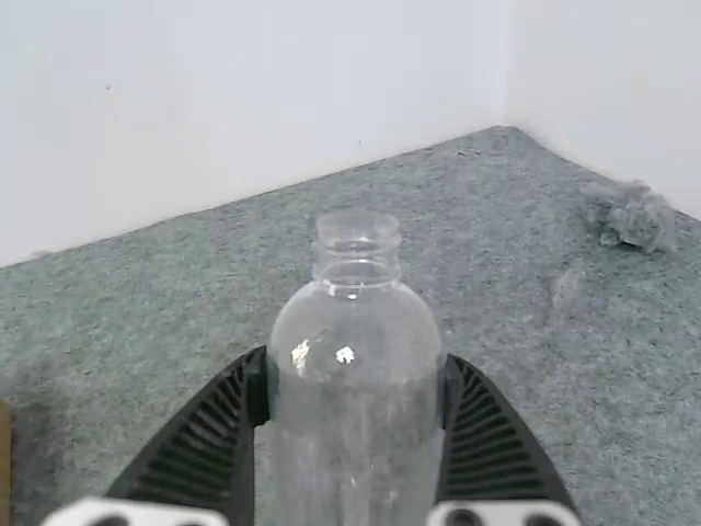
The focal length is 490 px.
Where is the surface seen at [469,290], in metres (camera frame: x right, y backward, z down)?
(0.078, -0.355, 0.019)

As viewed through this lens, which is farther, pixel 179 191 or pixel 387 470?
pixel 179 191

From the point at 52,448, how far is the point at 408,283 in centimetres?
24.2

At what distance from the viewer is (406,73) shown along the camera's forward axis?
0.476 m

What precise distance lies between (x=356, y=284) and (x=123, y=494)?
0.064m

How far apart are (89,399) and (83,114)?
0.215 metres

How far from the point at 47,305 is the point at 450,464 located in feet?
1.213

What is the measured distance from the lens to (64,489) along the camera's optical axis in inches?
10.11

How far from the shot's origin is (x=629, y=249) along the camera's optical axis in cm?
38.0

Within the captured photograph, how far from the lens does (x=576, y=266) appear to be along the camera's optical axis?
0.368 m

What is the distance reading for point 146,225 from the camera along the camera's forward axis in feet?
1.451

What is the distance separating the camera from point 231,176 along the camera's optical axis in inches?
17.82

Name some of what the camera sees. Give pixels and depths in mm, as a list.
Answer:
- bottle (354,372): 112 mm

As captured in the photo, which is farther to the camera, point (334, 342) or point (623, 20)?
point (623, 20)

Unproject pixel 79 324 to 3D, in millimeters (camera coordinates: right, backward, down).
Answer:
(-198, -349, 43)

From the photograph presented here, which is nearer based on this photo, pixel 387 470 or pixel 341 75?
pixel 387 470

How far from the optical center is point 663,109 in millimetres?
398

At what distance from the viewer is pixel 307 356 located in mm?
114
